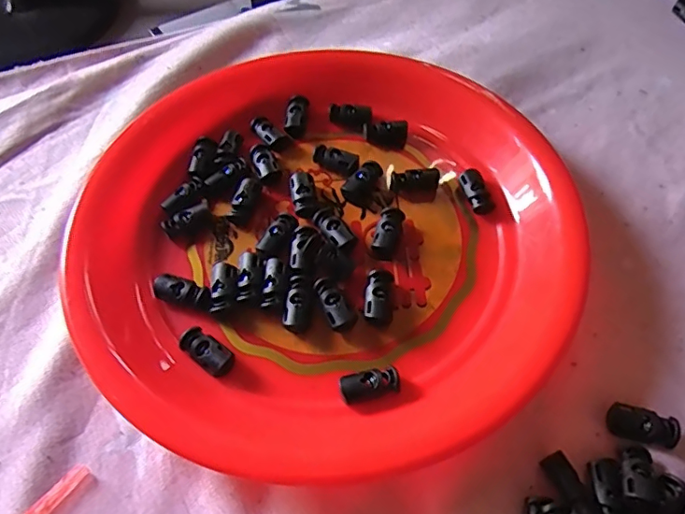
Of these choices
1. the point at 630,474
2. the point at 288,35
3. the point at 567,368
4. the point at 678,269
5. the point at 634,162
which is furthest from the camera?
the point at 288,35

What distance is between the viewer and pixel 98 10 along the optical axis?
122.5cm

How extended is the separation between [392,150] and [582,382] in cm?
17.0

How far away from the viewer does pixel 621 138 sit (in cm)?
33.8

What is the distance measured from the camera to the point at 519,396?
0.712 ft

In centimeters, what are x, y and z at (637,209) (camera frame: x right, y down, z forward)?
(17.2, -2.8, 30.7)

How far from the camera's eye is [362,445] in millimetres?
218

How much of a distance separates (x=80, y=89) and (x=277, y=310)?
0.23 metres

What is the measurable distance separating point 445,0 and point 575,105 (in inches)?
5.42

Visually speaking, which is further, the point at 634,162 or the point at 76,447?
the point at 634,162

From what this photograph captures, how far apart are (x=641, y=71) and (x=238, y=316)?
32.7 centimetres

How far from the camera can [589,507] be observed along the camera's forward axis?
212 millimetres

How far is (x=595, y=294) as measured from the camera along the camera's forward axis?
0.905 feet

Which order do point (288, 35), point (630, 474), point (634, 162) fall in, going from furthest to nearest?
point (288, 35) > point (634, 162) > point (630, 474)

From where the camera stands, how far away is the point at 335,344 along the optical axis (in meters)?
0.26

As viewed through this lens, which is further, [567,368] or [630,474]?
[567,368]

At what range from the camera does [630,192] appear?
314 mm

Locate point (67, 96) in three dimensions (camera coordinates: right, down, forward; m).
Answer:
(-0.185, -0.108, 0.354)

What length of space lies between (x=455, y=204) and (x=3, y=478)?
258 millimetres

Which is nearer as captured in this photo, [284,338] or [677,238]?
[284,338]

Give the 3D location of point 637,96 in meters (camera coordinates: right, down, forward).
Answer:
(0.201, -0.109, 0.358)

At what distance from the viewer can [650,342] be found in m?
0.26

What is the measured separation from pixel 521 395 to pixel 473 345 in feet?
0.14
